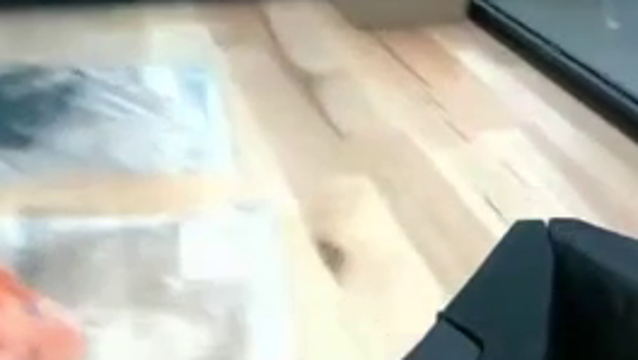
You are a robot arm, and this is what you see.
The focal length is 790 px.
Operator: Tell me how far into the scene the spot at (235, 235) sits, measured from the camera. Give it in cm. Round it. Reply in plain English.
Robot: That's 40 centimetres.
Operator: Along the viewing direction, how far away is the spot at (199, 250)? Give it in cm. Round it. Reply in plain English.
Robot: 39 centimetres.
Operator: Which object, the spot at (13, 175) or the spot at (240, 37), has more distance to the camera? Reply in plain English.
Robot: The spot at (240, 37), I'd say.
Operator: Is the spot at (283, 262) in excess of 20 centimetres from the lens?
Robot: yes
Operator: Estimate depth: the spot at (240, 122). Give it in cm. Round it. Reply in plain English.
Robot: Close to 51 centimetres.
